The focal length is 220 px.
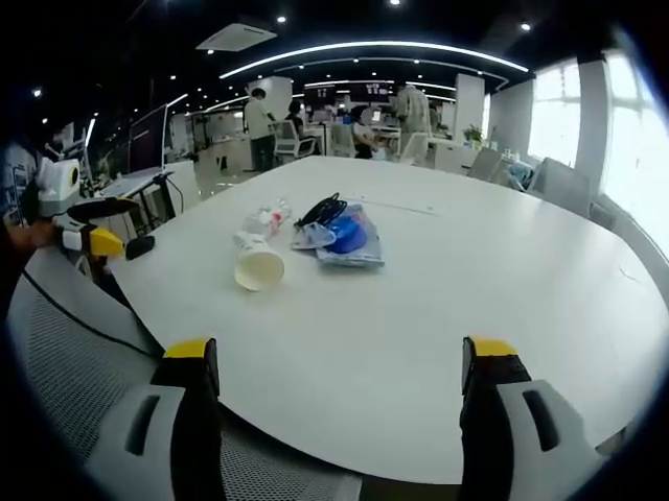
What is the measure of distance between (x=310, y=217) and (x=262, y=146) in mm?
3549

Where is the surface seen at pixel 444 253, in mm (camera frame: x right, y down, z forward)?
(208, 14, 399)

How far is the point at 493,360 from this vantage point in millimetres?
70

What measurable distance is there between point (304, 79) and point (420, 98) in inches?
170.05

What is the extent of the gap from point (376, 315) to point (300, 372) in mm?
123

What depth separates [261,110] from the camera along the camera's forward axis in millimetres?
2903

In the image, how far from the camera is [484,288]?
308mm

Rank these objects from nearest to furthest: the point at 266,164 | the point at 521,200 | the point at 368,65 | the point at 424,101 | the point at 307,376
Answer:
the point at 307,376
the point at 521,200
the point at 424,101
the point at 266,164
the point at 368,65

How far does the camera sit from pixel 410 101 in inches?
81.72

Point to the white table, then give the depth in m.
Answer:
[439, 313], 0.275 m

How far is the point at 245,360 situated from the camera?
216 mm

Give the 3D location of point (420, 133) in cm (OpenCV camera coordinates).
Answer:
(95.7, -132.4, 221.3)

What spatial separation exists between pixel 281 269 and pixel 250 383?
178 mm

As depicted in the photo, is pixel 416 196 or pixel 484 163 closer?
pixel 416 196

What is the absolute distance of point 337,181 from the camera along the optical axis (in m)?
0.778

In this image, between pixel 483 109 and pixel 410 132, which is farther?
pixel 483 109

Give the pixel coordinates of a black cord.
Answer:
[322, 212]

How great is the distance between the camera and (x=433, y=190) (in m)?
0.712

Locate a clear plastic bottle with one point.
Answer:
(266, 220)

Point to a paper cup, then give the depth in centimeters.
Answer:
(257, 268), 31.3 centimeters

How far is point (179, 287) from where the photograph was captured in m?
0.311
